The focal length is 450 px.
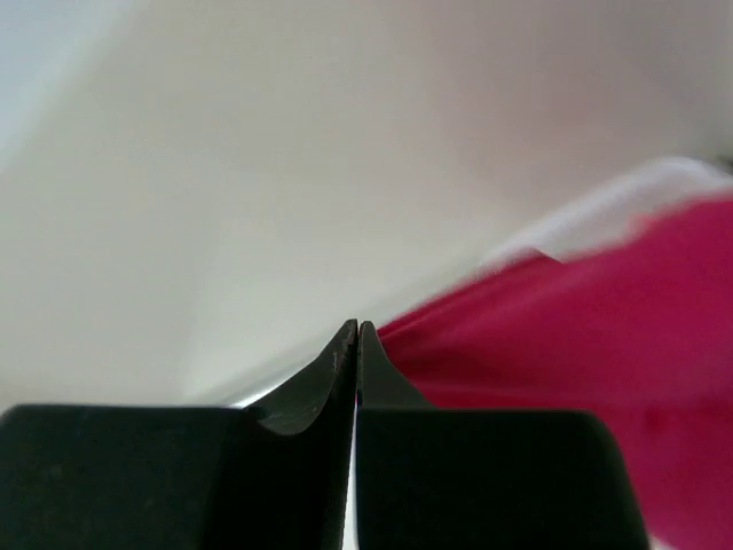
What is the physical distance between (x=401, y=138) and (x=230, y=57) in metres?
0.180

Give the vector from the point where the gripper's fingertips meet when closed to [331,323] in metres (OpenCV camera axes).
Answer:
(-0.069, 0.067, 0.599)

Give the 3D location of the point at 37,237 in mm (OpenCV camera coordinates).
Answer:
(-398, -40, 521)

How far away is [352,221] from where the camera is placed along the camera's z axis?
0.562m

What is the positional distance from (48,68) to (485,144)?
0.422 m

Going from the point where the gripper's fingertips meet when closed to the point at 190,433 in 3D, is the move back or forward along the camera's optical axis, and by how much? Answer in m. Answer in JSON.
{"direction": "back", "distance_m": 0.116}

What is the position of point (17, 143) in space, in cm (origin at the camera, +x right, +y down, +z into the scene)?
(-34.6, -12.3, 42.9)

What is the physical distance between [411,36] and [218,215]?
0.292 meters

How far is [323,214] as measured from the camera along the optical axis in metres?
0.546

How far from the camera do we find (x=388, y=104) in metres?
0.439

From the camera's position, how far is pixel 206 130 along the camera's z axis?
1.432 ft

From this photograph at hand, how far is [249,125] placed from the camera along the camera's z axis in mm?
438

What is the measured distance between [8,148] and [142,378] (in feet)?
1.669

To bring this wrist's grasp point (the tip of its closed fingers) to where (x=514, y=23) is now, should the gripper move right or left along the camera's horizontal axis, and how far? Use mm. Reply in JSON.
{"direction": "right", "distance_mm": 127}

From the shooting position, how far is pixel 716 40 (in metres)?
0.427

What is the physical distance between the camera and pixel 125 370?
79.1 cm

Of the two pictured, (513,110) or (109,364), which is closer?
(513,110)

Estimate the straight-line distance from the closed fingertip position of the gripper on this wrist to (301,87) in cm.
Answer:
33.1

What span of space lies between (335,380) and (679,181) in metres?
0.527

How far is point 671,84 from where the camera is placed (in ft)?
1.506

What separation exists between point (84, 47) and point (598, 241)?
22.27 inches

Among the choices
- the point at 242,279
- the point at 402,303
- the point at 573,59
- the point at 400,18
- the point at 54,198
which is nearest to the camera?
the point at 400,18

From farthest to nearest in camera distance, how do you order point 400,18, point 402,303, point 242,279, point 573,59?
point 402,303 → point 242,279 → point 573,59 → point 400,18

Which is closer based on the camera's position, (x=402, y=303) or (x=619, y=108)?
(x=619, y=108)

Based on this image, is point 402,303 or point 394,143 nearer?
point 394,143

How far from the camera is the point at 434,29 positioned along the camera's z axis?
385 mm

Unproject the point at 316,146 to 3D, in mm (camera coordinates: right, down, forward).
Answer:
(-62, -130, 466)
